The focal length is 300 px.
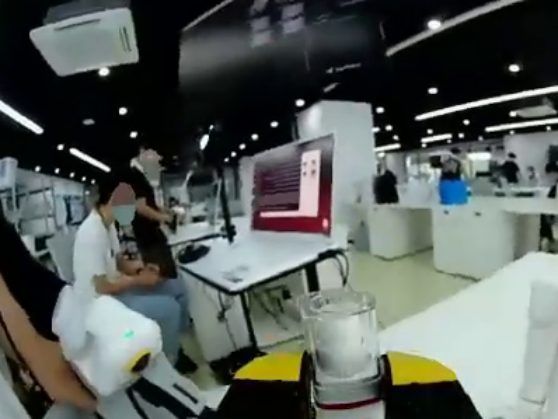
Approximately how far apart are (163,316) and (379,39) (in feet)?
4.655

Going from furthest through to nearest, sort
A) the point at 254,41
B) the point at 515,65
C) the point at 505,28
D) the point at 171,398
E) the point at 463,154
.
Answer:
the point at 463,154
the point at 515,65
the point at 505,28
the point at 254,41
the point at 171,398

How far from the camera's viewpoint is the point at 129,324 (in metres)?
0.180

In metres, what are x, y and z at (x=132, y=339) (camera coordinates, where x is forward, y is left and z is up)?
(0.171, 0.105, -0.084)

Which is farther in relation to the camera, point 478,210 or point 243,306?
point 478,210

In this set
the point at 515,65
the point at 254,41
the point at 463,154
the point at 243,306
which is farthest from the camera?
the point at 463,154

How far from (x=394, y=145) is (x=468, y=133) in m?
1.417

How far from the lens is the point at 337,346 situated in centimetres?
9.2

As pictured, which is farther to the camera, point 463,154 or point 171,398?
point 463,154

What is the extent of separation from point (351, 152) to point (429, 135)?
161.6 cm

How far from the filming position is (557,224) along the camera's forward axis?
2682mm

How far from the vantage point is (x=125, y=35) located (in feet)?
6.434

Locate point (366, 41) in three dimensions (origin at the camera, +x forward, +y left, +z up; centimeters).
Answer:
(49.3, -15.2, 33.0)

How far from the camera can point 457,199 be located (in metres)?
2.653

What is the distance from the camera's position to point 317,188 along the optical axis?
63.8cm

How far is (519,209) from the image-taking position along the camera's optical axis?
6.420ft

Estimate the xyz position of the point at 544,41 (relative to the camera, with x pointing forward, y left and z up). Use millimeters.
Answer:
(2017, -2965, 2141)

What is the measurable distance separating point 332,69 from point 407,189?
3.136m

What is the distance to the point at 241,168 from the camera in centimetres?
534.0

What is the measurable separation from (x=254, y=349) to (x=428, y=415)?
1816mm

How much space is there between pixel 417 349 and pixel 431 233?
364.4 centimetres

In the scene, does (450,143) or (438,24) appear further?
(450,143)

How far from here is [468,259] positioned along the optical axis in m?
2.407
